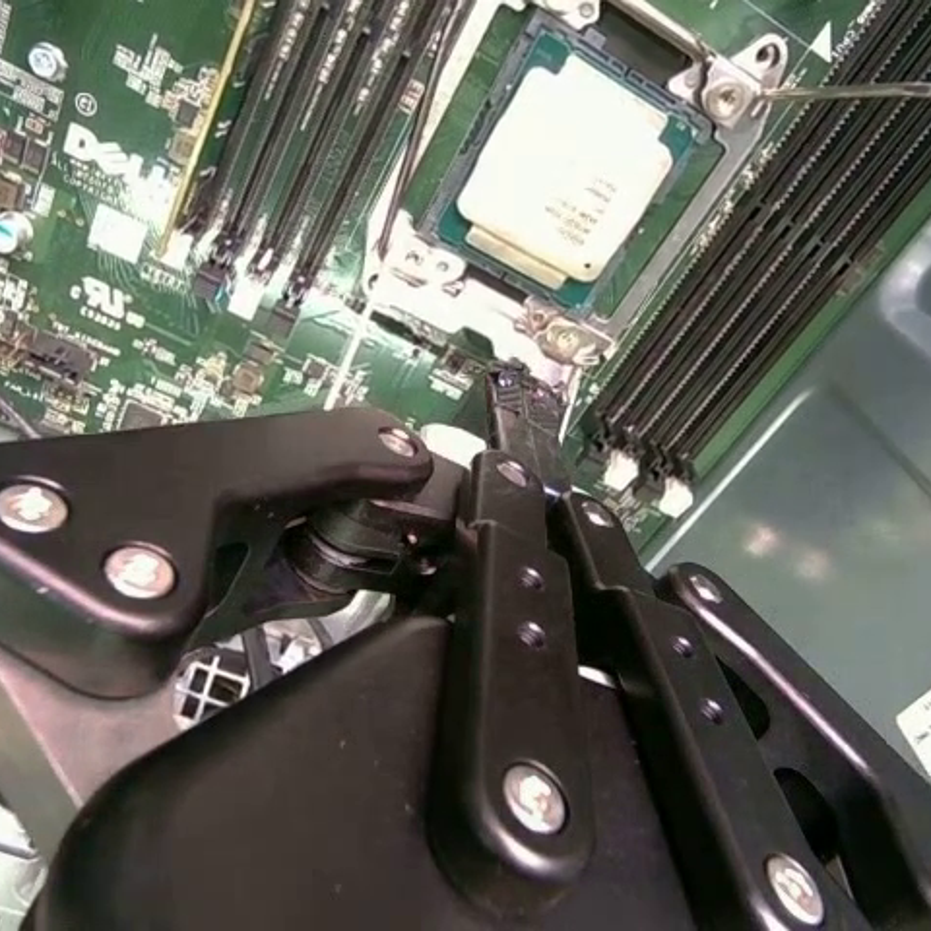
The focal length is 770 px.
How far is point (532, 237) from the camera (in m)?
0.194
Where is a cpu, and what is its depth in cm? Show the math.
Location: (565, 179)
Endpoints: (511, 266), (620, 85)
Size in pixels = √((620 - 511)² + (266 - 85)²) = 211 px
Physical size ≈ 4.9 cm
Depth = focal length · physical size / size in pixels = 770 · 4.9 / 211 = 17.9 cm
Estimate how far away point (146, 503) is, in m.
0.077
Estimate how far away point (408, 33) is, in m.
0.175
